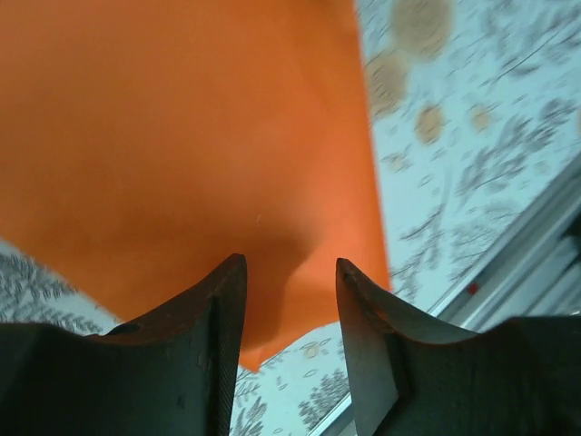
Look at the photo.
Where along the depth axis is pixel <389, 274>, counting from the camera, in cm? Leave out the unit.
21.5

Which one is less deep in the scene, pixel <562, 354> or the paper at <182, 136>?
pixel <562, 354>

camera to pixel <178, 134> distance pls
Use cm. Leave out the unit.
15.2

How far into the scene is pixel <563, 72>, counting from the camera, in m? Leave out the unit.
0.228

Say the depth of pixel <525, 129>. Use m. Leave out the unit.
0.227

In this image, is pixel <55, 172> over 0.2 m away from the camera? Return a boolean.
false

